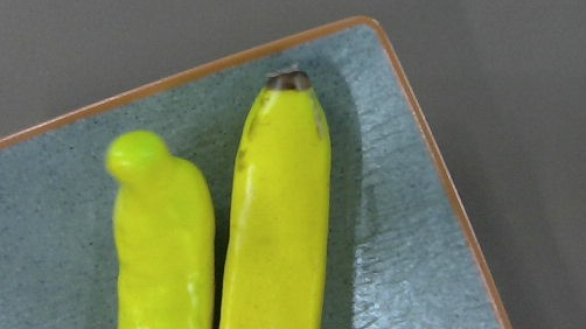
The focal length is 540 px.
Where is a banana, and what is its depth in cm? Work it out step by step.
Location: (276, 259)
Edges: (230, 230), (326, 239)
Size in pixels = sqrt((326 - 230)^2 + (239 - 230)^2) = 96 px
Physical size: about 3.4 cm
Depth = focal length * physical size / size in pixels = 540 * 3.4 / 96 = 19.1 cm
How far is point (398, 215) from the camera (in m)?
0.21
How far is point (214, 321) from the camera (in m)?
0.20
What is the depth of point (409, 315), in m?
0.21
